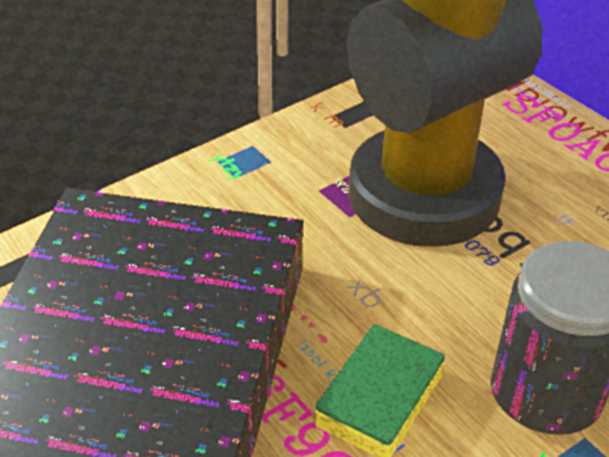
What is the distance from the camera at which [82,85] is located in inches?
90.10

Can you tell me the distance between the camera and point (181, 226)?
720mm

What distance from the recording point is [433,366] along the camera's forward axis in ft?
2.182

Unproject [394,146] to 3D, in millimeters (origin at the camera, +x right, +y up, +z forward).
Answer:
(70, 64, 766)

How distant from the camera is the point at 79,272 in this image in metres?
0.684

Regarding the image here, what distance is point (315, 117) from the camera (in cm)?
91.1

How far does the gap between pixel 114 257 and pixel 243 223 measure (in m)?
0.100

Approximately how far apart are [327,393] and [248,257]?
11.8 cm

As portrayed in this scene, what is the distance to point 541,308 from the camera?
0.587 m

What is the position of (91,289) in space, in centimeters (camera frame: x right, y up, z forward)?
(-15.1, -4.3, 67.2)

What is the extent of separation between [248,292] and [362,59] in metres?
0.196

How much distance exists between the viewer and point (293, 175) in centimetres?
84.9

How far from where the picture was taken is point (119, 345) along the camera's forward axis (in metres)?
0.635
